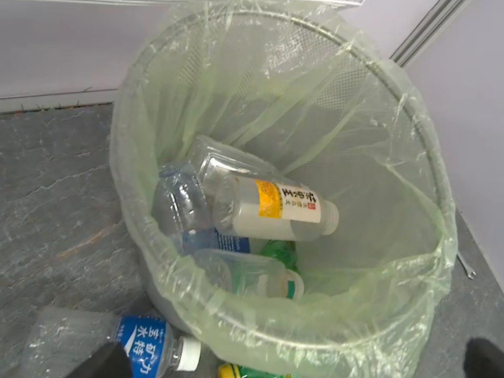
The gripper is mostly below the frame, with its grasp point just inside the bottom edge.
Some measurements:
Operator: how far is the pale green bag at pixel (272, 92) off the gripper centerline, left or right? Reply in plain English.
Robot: Maybe 16 mm to the left.
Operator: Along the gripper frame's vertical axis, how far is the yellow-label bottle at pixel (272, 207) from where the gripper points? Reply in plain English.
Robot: Move 99 mm down.
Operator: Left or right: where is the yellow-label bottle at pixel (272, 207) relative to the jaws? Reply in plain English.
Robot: Left, I think.
